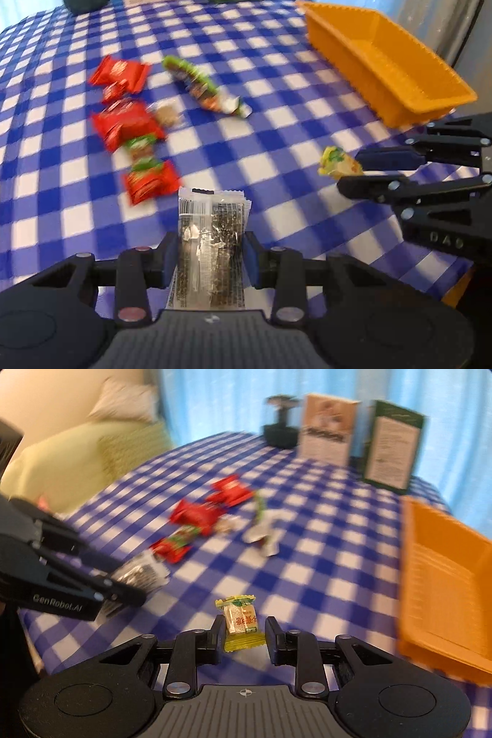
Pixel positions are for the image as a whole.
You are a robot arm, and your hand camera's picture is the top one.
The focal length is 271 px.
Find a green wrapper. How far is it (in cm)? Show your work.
Position in the image: (204, 89)
Edges: (196, 100), (211, 79)
Apparent span = √((211 - 196)² + (100 - 79)²) = 26 px
Physical span ≈ 2.8 cm
Distance from the camera = focal length × physical span / apparent span = 271 × 2.8 / 26 = 29.2 cm
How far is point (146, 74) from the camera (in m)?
0.315
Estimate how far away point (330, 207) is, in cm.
22.2
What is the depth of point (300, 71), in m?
0.342
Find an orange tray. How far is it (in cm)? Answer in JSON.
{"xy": [395, 73], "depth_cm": 36.5}
